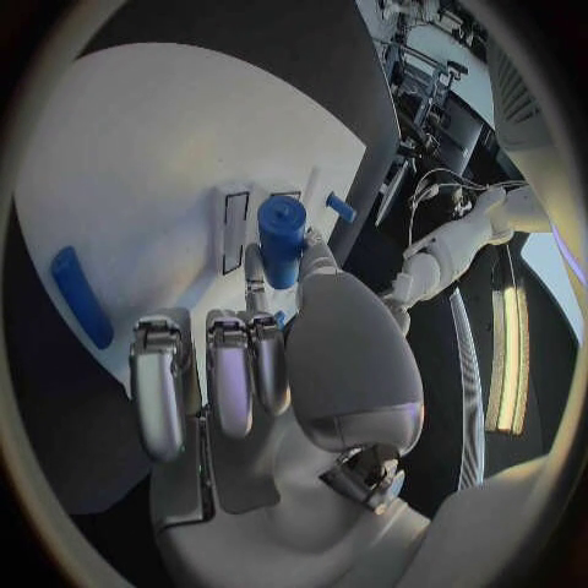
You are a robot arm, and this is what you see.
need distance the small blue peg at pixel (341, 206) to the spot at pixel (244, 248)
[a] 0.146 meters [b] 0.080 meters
[a]
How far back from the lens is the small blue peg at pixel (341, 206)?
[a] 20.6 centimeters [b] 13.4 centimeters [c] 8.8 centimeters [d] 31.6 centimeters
[a]
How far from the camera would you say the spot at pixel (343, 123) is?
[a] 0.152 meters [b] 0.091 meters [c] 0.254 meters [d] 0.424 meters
[a]
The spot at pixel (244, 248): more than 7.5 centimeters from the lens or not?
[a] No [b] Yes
[b]
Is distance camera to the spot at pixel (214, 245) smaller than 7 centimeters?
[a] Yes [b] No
[b]
